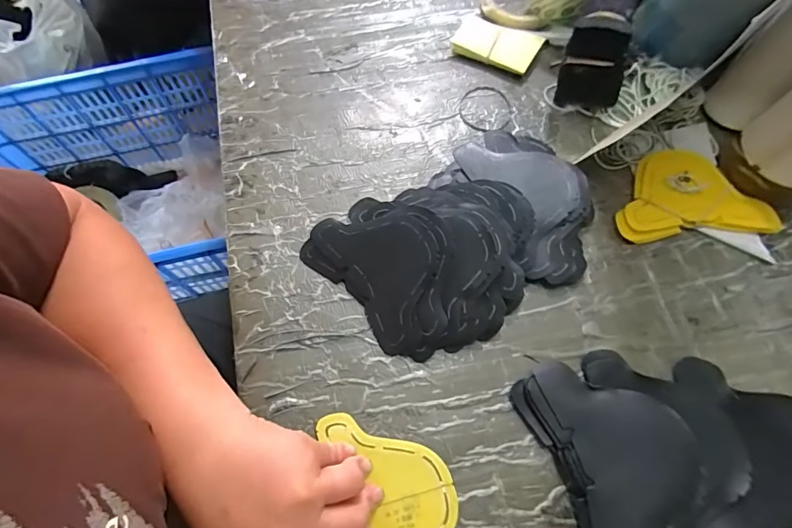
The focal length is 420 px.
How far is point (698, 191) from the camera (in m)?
0.405
